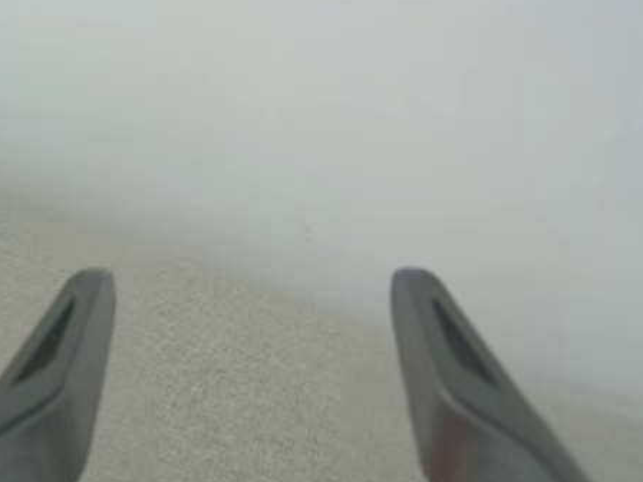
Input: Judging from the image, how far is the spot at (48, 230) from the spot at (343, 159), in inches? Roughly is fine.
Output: 10in
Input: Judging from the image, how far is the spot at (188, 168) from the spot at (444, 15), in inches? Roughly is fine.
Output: 10in
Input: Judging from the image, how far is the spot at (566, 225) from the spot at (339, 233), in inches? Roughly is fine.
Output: 7in
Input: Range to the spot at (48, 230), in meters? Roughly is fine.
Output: 0.48m
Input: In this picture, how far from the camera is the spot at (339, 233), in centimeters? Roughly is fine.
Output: 64cm
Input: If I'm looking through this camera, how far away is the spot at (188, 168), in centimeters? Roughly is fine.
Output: 66cm
